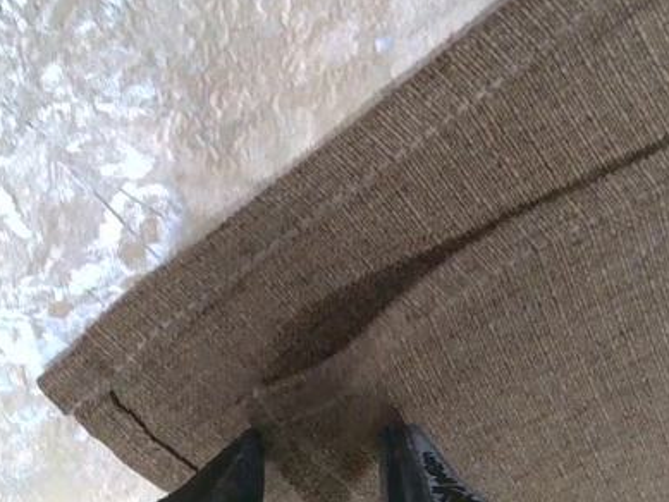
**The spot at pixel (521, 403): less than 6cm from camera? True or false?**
False

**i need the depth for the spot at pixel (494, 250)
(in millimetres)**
136mm

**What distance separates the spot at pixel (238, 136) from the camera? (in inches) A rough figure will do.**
5in

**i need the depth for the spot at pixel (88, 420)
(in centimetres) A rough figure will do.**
15cm

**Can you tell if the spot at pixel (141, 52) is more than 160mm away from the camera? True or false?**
False

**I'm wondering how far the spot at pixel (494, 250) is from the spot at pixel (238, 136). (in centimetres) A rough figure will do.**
5cm

